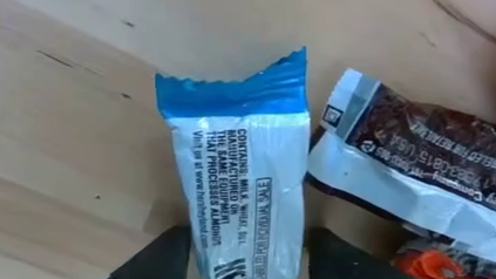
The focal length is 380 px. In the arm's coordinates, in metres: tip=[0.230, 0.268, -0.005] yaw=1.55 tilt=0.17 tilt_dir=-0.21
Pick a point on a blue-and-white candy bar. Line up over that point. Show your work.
Blue-and-white candy bar: at (238, 210)
Spot straight below the gripper: (257, 249)
Offset right in the picture ~ -0.005 m
Offset up in the picture ~ 0.021 m
Picture right, in the arm's axes = (cos(yaw), sin(yaw)) = (cos(1.55), sin(1.55)) = (0.021, 1.000)
Picture up, in the arm's axes = (-sin(yaw), cos(yaw)) = (-1.000, 0.021)
Move = offset right * picture right + offset up * picture up = -0.005 * (0.021, 1.000) + 0.021 * (-1.000, 0.021) = (-0.021, -0.005) m
Target = tip + move = (0.230, 0.268) + (-0.021, -0.005) = (0.209, 0.263) m
Distance to move = sqrt((-0.021)**2 + (-0.005)**2) = 0.022 m
Already lined up (within 0.02 m)? 0.022 >= 0.02, so no
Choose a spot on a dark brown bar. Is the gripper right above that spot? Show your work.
Dark brown bar: at (457, 163)
Spot straight below the gripper: (257, 249)
Offset right in the picture ~ 0.044 m
Offset up in the picture ~ 0.032 m
Picture right, in the arm's axes = (cos(yaw), sin(yaw)) = (cos(1.55), sin(1.55)) = (0.021, 1.000)
Picture up, in the arm's axes = (-sin(yaw), cos(yaw)) = (-1.000, 0.021)
Move = offset right * picture right + offset up * picture up = 0.044 * (0.021, 1.000) + 0.032 * (-1.000, 0.021) = (-0.031, 0.045) m
Target = tip + move = (0.230, 0.268) + (-0.031, 0.045) = (0.199, 0.313) m
Distance to move = sqrt((-0.031)**2 + 0.045**2) = 0.055 m
Lined up (within 0.02 m)? 0.055 >= 0.02, so no
